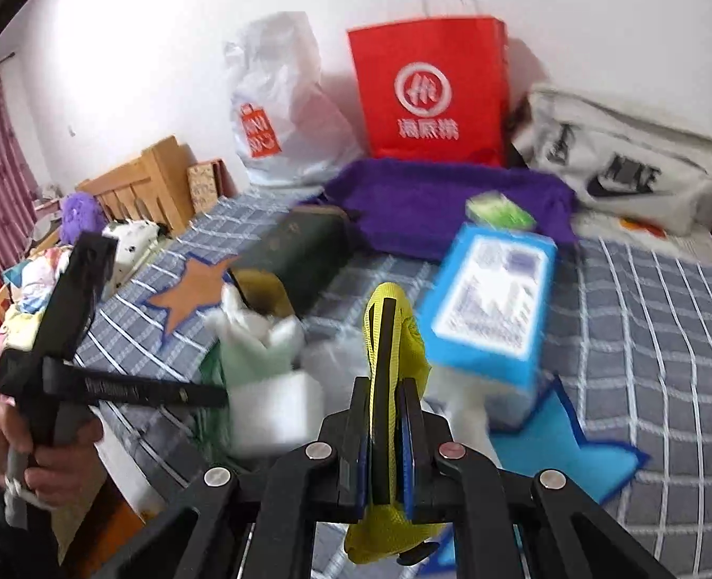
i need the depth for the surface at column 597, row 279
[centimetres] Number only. 27.2
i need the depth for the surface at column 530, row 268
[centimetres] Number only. 23.1
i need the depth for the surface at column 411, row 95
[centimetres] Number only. 43.5
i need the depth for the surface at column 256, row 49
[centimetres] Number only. 40.1
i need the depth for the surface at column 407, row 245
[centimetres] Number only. 34.7
